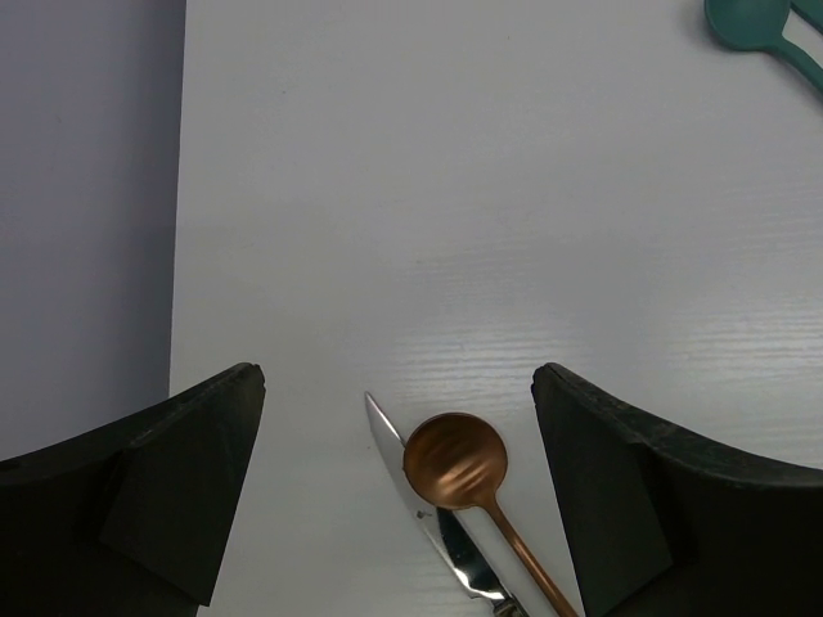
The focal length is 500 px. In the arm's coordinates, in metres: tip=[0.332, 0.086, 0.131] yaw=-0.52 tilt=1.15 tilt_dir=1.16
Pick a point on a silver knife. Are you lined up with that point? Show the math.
Silver knife: at (439, 523)
Spot straight below the gripper: (458, 399)
Error right in the image ≈ -0.011 m
Error up in the image ≈ -0.061 m
Image right, in the arm's axes = (cos(yaw), sin(yaw)) = (cos(-0.52), sin(-0.52)) = (0.868, -0.497)
Image up, in the arm's axes = (-sin(yaw), cos(yaw)) = (0.497, 0.868)
Move = error right · image right + error up · image up = -0.011 · (0.868, -0.497) + (-0.061) · (0.497, 0.868) = (-0.040, -0.047) m
Target = tip + move = (0.332, 0.086) + (-0.040, -0.047) = (0.292, 0.039) m
Length of the move = √((-0.040)² + (-0.047)²) = 0.062 m
Lined up (within 0.02 m)? 0.062 ≥ 0.02, so no
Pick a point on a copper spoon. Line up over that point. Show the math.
Copper spoon: at (455, 459)
Spot straight below the gripper: (458, 399)
Error right in the image ≈ 0.002 m
Error up in the image ≈ -0.029 m
Image right, in the arm's axes = (cos(yaw), sin(yaw)) = (cos(-0.52), sin(-0.52)) = (0.868, -0.497)
Image up, in the arm's axes = (-sin(yaw), cos(yaw)) = (0.497, 0.868)
Move = error right · image right + error up · image up = 0.002 · (0.868, -0.497) + (-0.029) · (0.497, 0.868) = (-0.013, -0.026) m
Target = tip + move = (0.332, 0.086) + (-0.013, -0.026) = (0.319, 0.060) m
Length of the move = √((-0.013)² + (-0.026)²) = 0.029 m
Lined up before the move (within 0.02 m)? 0.029 ≥ 0.02, so no
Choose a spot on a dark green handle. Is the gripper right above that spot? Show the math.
Dark green handle: at (785, 50)
Spot straight below the gripper: (458, 399)
Error right in the image ≈ 0.172 m
Error up in the image ≈ 0.167 m
Image right, in the arm's axes = (cos(yaw), sin(yaw)) = (cos(-0.52), sin(-0.52)) = (0.868, -0.497)
Image up, in the arm's axes = (-sin(yaw), cos(yaw)) = (0.497, 0.868)
Move = error right · image right + error up · image up = 0.172 · (0.868, -0.497) + 0.167 · (0.497, 0.868) = (0.232, 0.059) m
Target = tip + move = (0.332, 0.086) + (0.232, 0.059) = (0.564, 0.145) m
Length of the move = √(0.232² + 0.059²) = 0.239 m
Lined up (within 0.02 m)? 0.239 ≥ 0.02, so no
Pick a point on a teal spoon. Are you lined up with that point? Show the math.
Teal spoon: at (743, 25)
Spot straight below the gripper: (458, 399)
Error right in the image ≈ 0.154 m
Error up in the image ≈ 0.182 m
Image right, in the arm's axes = (cos(yaw), sin(yaw)) = (cos(-0.52), sin(-0.52)) = (0.868, -0.497)
Image up, in the arm's axes = (-sin(yaw), cos(yaw)) = (0.497, 0.868)
Move = error right · image right + error up · image up = 0.154 · (0.868, -0.497) + 0.182 · (0.497, 0.868) = (0.224, 0.081) m
Target = tip + move = (0.332, 0.086) + (0.224, 0.081) = (0.556, 0.167) m
Length of the move = √(0.224² + 0.081²) = 0.238 m
Lined up (within 0.02 m)? 0.238 ≥ 0.02, so no
